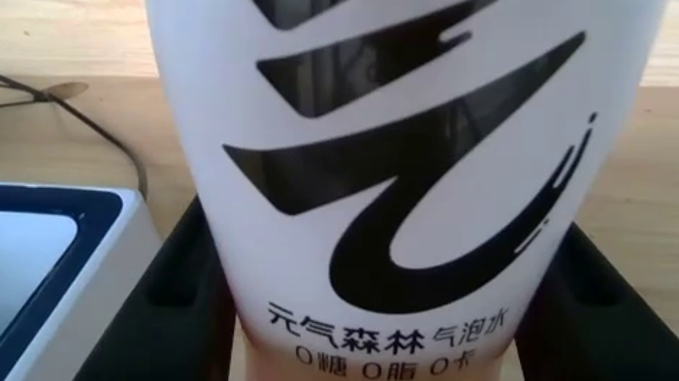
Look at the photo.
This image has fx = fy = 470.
Prompt: Is the point at 90,293 nearer than 30 centimeters to the camera or not? Yes or no?
Response: yes

Prompt: How much is the distance from the point at 267,349 to the point at 119,176?
Response: 26.3 centimeters

Prompt: For this image, is the camera closer to the point at 119,176 or not, when compared with the point at 267,349? Yes or no?
Response: no

Prompt: Need the closer of the point at 74,127 and the point at 113,377 to the camera.
Response: the point at 113,377

Prompt: What depth does the camera see the point at 9,19 at?
Response: 45.4 centimeters

Prompt: Need depth of the point at 3,361 from the camera.
Response: 11.5 centimeters

Prompt: what is distance between the point at 90,293 and the point at 9,19
Response: 45.4 centimeters

